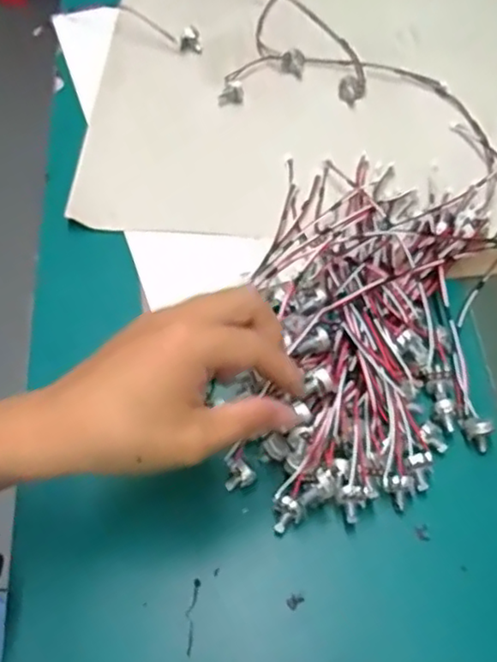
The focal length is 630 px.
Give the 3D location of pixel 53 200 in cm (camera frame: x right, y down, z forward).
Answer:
(-15.1, -9.8, 50.3)

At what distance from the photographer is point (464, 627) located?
331mm

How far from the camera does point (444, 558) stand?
355 millimetres

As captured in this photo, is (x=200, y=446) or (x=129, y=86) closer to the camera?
(x=200, y=446)

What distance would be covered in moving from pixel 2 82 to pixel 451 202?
1495 mm

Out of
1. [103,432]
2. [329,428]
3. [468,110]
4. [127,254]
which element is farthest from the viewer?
[468,110]

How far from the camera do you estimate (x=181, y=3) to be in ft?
2.103

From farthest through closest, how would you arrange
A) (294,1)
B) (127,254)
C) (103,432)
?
(294,1) > (127,254) > (103,432)

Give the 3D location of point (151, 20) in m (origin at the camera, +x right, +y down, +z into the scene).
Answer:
(-0.090, -0.283, 0.622)

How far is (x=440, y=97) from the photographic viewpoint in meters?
0.561

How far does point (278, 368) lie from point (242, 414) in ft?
0.109

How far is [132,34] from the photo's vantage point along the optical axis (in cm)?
61.6

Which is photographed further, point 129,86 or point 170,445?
point 129,86

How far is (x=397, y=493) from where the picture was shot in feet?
1.197

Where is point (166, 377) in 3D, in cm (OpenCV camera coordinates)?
(-3.6, 2.1, 27.8)

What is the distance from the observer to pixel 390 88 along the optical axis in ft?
1.865

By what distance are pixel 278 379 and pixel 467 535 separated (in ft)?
0.510

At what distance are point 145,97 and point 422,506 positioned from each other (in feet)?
1.341

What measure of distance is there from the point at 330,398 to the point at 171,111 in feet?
1.021

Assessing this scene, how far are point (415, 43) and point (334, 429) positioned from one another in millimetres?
401

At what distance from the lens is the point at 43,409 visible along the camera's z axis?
0.283 m

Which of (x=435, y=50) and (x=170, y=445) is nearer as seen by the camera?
(x=170, y=445)

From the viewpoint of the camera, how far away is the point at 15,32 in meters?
1.722
